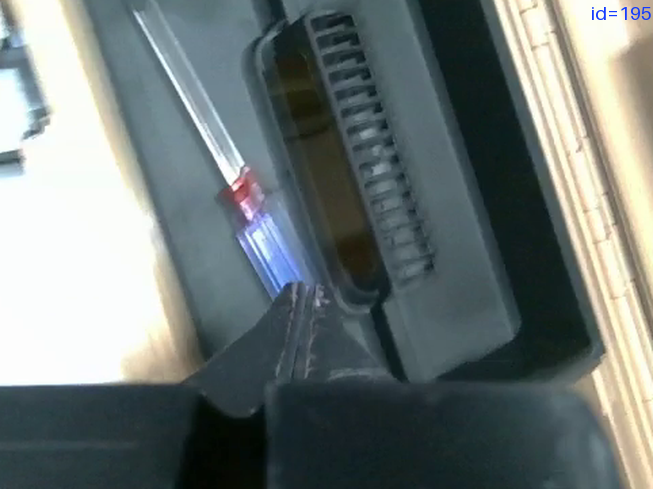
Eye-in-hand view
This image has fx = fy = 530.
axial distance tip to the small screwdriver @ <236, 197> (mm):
82
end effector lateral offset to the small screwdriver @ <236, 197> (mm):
left 36
